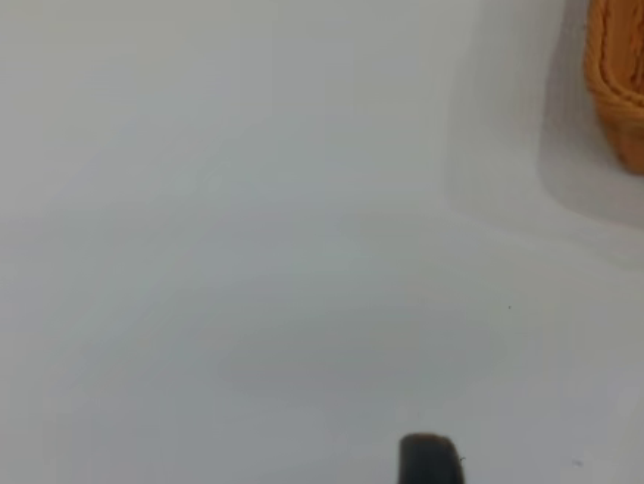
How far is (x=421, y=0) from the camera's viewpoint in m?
0.64

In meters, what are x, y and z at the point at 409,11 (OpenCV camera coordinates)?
(0.061, -0.159, 0.634)

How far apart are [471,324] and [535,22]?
0.23 meters

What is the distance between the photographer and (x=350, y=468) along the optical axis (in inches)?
18.69

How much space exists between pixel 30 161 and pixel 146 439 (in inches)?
8.20

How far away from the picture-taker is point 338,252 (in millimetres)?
542

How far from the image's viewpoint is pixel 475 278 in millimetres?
527

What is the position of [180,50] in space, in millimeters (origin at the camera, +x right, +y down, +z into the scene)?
(-97, -130, 628)

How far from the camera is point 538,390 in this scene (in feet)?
1.61

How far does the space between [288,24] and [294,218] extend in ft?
0.52

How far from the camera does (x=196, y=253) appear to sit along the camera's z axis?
21.53 inches

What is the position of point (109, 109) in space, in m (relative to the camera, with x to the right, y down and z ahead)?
(-0.140, -0.087, 0.606)

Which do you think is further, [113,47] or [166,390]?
[113,47]

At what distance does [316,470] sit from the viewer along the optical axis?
47.5 centimetres

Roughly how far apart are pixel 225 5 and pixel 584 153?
10.58 inches

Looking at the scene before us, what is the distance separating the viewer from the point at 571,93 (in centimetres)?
59.0

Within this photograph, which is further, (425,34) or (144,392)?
(425,34)

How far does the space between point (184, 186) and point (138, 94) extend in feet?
0.27

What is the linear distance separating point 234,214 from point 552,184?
197mm

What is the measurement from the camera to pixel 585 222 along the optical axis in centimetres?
54.1
